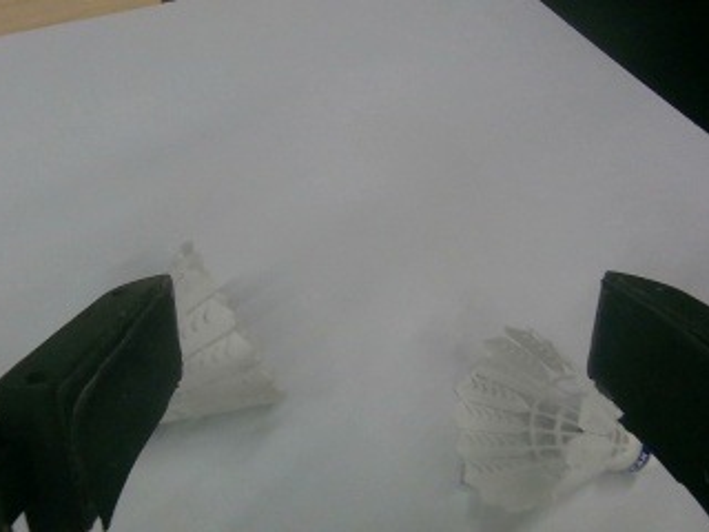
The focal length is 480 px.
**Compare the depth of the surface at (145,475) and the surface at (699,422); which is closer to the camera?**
The surface at (699,422)

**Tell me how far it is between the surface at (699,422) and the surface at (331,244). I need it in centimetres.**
17.5 centimeters

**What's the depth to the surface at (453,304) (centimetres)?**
23.2 centimeters

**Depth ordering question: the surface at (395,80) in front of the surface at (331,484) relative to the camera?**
No

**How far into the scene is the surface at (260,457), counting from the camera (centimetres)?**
17.7 centimeters

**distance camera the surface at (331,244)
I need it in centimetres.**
23.2 centimeters

